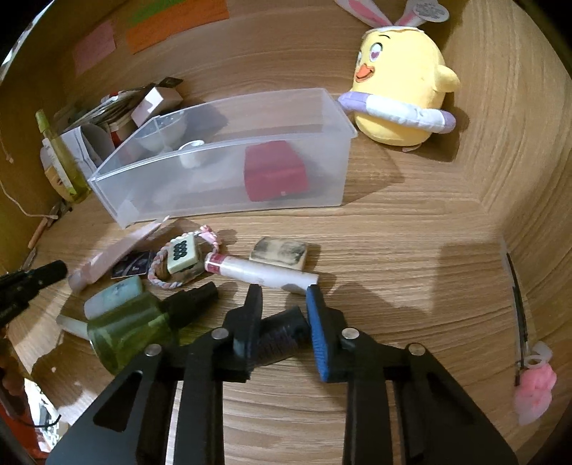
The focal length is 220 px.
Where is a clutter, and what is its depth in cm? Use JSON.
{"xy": [272, 250], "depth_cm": 16.0}
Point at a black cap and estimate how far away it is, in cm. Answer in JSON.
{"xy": [185, 306], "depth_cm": 12.9}
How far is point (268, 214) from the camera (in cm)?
20.1
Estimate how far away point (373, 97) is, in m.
0.184
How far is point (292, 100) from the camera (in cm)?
25.1
